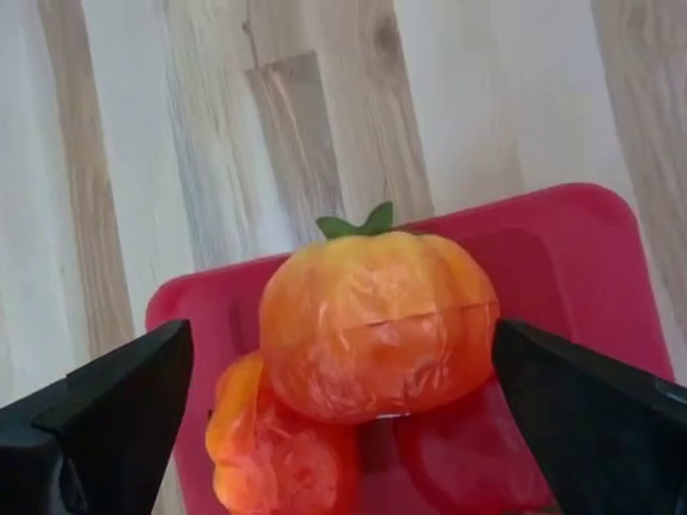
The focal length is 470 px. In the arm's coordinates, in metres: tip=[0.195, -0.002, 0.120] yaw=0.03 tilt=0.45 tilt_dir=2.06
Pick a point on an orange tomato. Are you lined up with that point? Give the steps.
Orange tomato: at (285, 457)
Where the gripper would land: (354, 332)
Offset right in the picture ≈ -0.028 m
Offset up in the picture ≈ -0.048 m
Picture right, in the arm's axes = (cos(yaw), sin(yaw)) = (cos(0.03), sin(0.03)) = (1.000, 0.030)
Picture up, in the arm's axes = (-sin(yaw), cos(yaw)) = (-0.030, 1.000)
Move = offset right * picture right + offset up * picture up = -0.028 * (1.000, 0.030) + (-0.048) * (-0.030, 1.000) = (-0.027, -0.049) m
Goal = tip + move = (0.195, -0.002) + (-0.027, -0.049) = (0.168, -0.051) m
Length of the move = sqrt((-0.027)^2 + (-0.049)^2) = 0.056 m
Lined up (within 0.02 m)? 0.056 >= 0.02, so no
